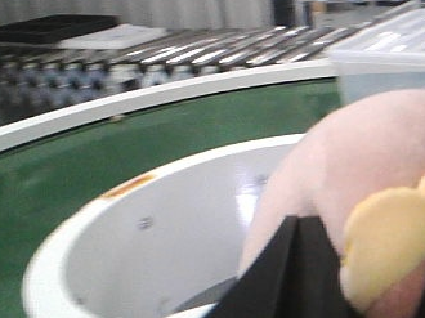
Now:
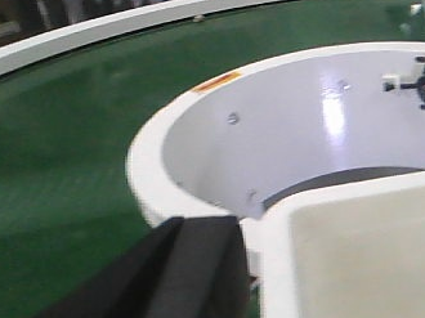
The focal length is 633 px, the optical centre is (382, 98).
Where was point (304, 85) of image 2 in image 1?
[220, 183]
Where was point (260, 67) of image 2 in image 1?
[175, 168]
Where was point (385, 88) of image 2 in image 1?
hidden
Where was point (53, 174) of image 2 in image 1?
out of view
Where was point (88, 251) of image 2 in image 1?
out of view
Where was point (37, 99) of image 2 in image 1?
out of view
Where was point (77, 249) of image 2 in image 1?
out of view
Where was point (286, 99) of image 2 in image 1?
[203, 198]
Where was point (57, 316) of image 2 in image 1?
on the gripper
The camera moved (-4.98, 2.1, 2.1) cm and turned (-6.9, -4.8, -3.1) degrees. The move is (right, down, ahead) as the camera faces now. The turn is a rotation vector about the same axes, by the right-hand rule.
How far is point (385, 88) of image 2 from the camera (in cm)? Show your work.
In image 1: hidden, so can't triangulate
Depth ≈ 108.7 cm
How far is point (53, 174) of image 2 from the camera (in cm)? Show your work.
In image 1: out of view, so can't triangulate
Depth ≈ 84.9 cm
